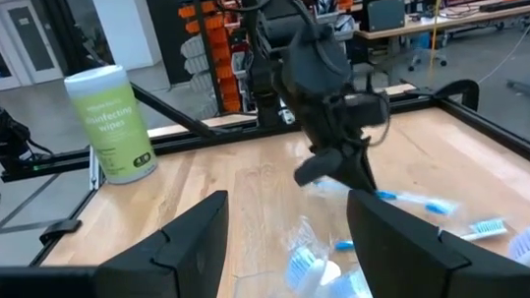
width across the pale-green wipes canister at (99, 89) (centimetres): 10.2
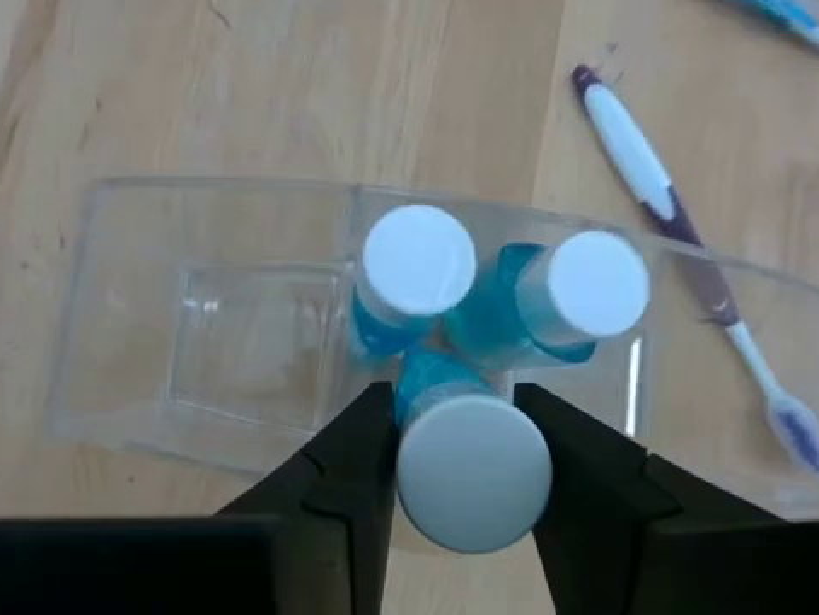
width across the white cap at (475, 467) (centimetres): 2.2
